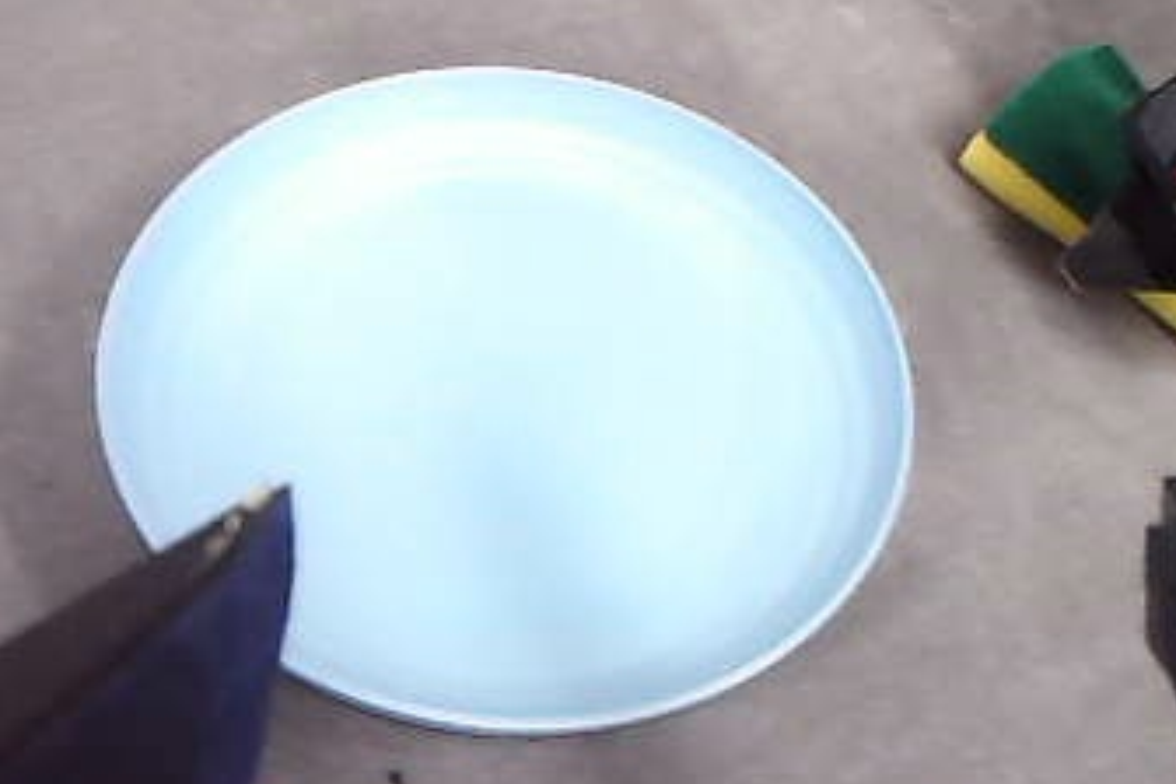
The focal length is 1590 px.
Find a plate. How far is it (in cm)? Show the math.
Pixel: (561, 362)
Edges: (99, 402), (911, 402)
Apparent span = 911 − 99 = 812 px
Physical span ≈ 19.7 cm
Distance = focal length × physical span ÷ apparent span = 1590 × 19.7 ÷ 812 = 38.6 cm
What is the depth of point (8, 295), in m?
0.41
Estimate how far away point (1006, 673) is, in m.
0.39
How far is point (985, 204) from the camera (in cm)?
49.7
